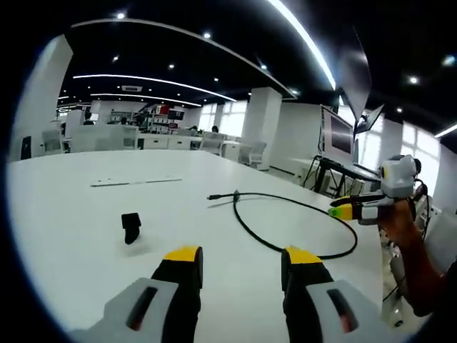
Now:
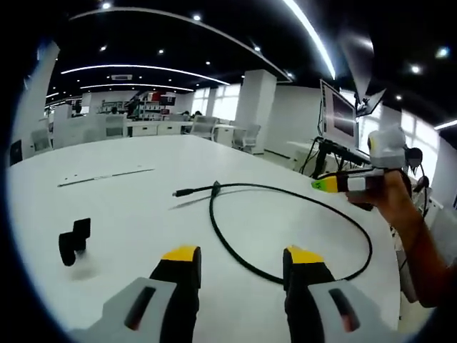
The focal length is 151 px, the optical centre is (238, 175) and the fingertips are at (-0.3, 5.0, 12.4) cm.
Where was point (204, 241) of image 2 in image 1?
[227, 239]
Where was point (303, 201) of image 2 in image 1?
[305, 209]
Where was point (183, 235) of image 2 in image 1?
[212, 232]
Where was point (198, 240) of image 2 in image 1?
[222, 237]
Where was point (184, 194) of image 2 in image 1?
[214, 198]
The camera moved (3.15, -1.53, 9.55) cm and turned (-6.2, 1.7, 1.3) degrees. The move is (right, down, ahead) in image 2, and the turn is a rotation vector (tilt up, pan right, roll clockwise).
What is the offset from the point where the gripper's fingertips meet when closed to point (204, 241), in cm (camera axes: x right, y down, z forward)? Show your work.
Match in image 1: (227, 239)
Lens distortion: too large to triangulate
Depth: about 17.6 cm
Right of the camera: about -4.3 cm
Down from the camera: about 8.4 cm
Offset = (right, down, depth) - fingertips = (-4.3, 8.4, 17.6) - (-0.3, 5.0, 12.4) = (-4.0, 3.4, 5.2) cm
Between the fingers? no
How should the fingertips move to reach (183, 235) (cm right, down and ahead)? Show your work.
Match in image 1: (212, 232)
Lens distortion: too large to triangulate
Depth: about 17.8 cm
Right of the camera: about -7.3 cm
Down from the camera: about 7.9 cm
Offset = (right, down, depth) - fingertips = (-7.3, 7.9, 17.8) - (-0.3, 5.0, 12.4) = (-7.0, 2.9, 5.4) cm
Between the fingers? no
